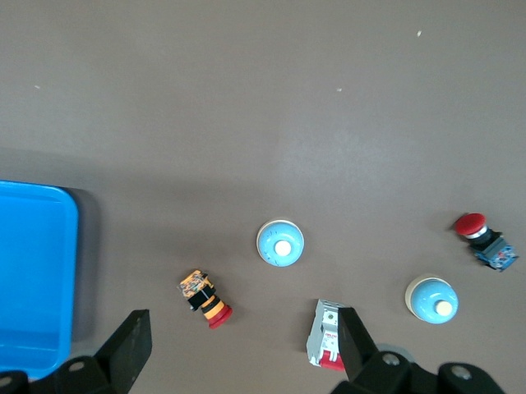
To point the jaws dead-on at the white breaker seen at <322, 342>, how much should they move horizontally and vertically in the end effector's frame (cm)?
8.4 centimetres to the right, 14.3 centimetres down
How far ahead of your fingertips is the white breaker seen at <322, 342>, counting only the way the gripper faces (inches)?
around 8.3 inches
